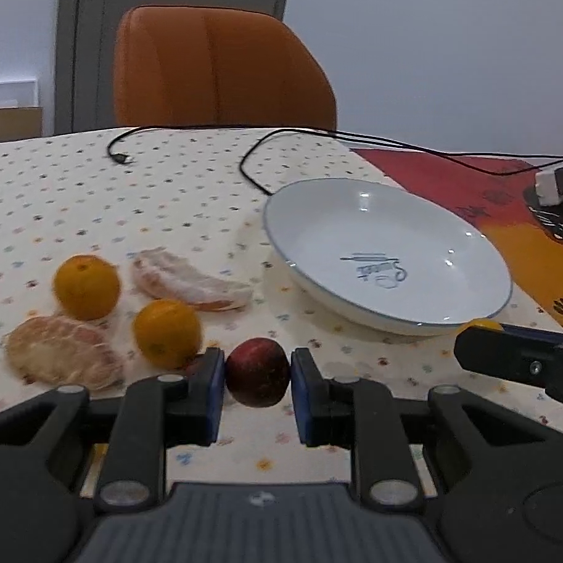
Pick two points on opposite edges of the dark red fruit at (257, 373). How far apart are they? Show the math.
Real size: about 2.2 cm
Edges: (257, 338), (257, 407)
Apparent size = 407 - 338 = 69 px
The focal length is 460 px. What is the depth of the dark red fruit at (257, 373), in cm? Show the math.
Distance from the camera = focal length * real size / apparent size = 460 * 2.2 / 69 = 14.7 cm
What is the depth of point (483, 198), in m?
0.578
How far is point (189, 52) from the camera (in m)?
0.685
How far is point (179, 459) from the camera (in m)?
0.203
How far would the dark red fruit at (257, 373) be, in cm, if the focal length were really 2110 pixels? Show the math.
Distance from the camera = focal length * real size / apparent size = 2110 * 2.2 / 69 = 67.3 cm
